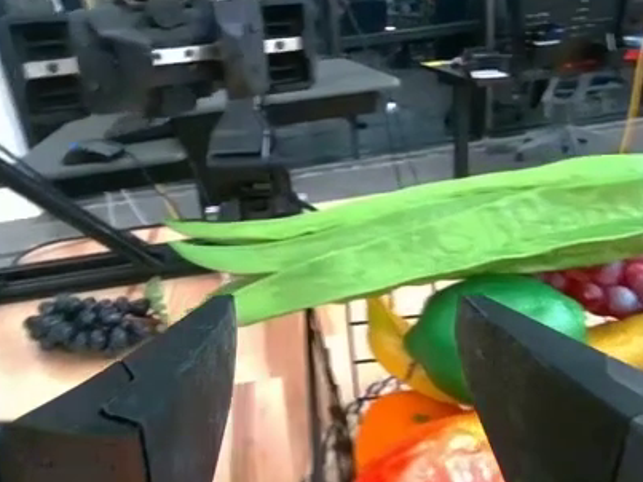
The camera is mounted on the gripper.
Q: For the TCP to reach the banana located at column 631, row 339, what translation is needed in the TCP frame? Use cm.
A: In gripper coordinates, the offset from the fingertips to the banana located at column 631, row 339 is 15.9 centimeters right, 9.4 centimeters down and 13.3 centimeters forward.
